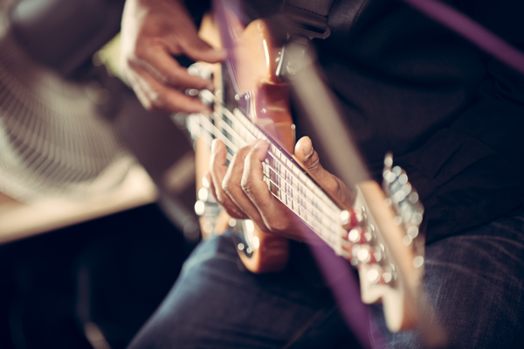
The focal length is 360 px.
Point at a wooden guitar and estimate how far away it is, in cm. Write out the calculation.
Pixel: (295, 186)
Opposite edges: (201, 29), (416, 323)
Size in pixels = √((416 − 201)² + (323 − 29)²) = 364 px
Actual size ≈ 57.8 cm
Distance from the camera = focal length × actual size ÷ size in pixels = 360 × 57.8 ÷ 364 = 57.2 cm
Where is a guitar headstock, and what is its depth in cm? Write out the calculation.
Pixel: (388, 244)
Opposite edges: (386, 157), (395, 330)
Size in pixels = √((395 − 386)² + (330 − 157)²) = 173 px
Actual size ≈ 24.0 cm
Distance from the camera = focal length × actual size ÷ size in pixels = 360 × 24.0 ÷ 173 = 49.9 cm
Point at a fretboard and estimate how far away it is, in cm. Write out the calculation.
Pixel: (275, 172)
Opposite edges: (191, 115), (345, 240)
Size in pixels = √((345 − 191)² + (240 − 115)²) = 198 px
Actual size ≈ 30.4 cm
Distance from the camera = focal length × actual size ÷ size in pixels = 360 × 30.4 ÷ 198 = 55.3 cm
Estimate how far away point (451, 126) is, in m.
0.599
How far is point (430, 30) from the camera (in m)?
0.553
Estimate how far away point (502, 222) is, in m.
0.618
